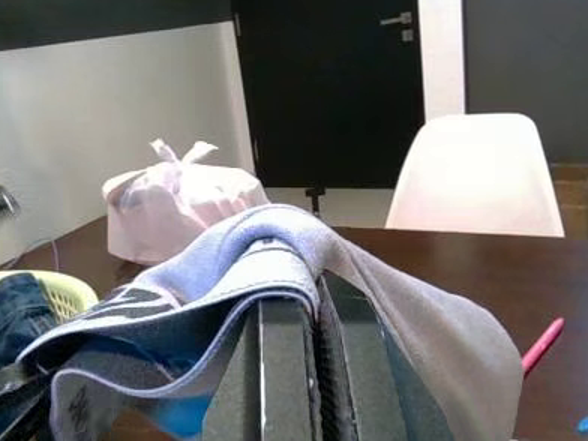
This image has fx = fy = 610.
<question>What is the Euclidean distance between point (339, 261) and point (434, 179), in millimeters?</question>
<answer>1186</answer>
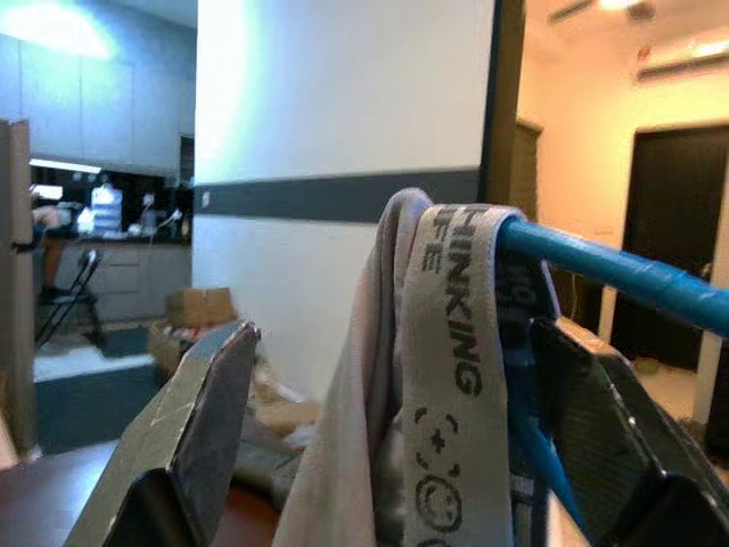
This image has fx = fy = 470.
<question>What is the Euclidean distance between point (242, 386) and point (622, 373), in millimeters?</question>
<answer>71</answer>
